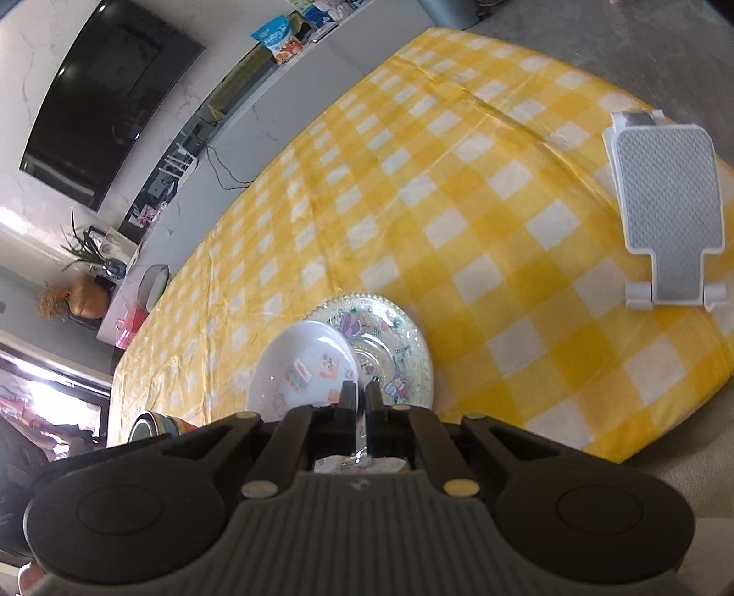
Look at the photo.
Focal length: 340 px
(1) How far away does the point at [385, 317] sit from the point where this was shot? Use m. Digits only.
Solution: 0.244
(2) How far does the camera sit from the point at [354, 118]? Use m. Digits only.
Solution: 0.425
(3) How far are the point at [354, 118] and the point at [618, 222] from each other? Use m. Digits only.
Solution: 0.374
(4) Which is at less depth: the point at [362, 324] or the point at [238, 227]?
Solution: point at [362, 324]
